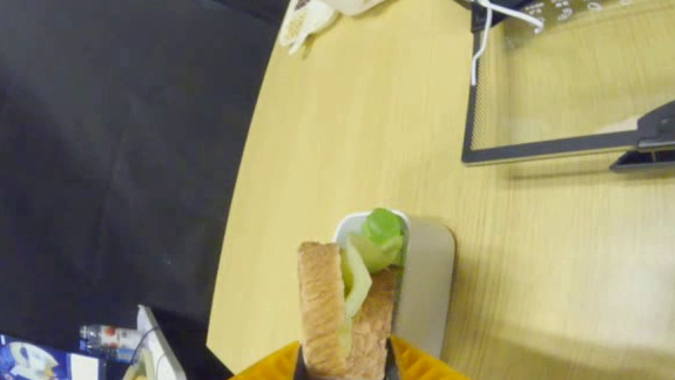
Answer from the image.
(1) what depth is the wooden table at [640, 271] at
A rough figure will do.
Solution: 134 millimetres
(2) For this image, determine the depth of the toast sandwich at [342, 318]. A rough figure will do.
Solution: 124 millimetres
(3) Measure the toast sandwich at [342, 318] to the small white plate at [429, 283], straight line. A rough figure will do.
Solution: 91 millimetres
(4) how far is point [581, 228] from the wooden table at [640, 271] in real life
A rough figure will do.
Solution: 45 millimetres
